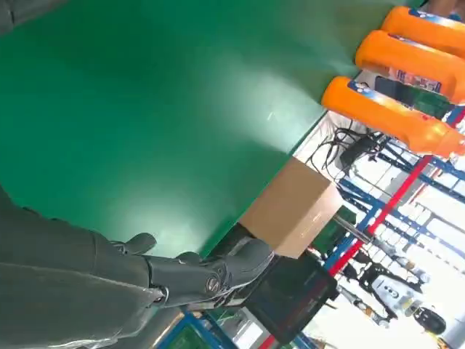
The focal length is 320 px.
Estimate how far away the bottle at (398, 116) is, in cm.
58.0
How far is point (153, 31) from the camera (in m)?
0.331
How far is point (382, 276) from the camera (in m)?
2.782
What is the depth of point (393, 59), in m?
0.627
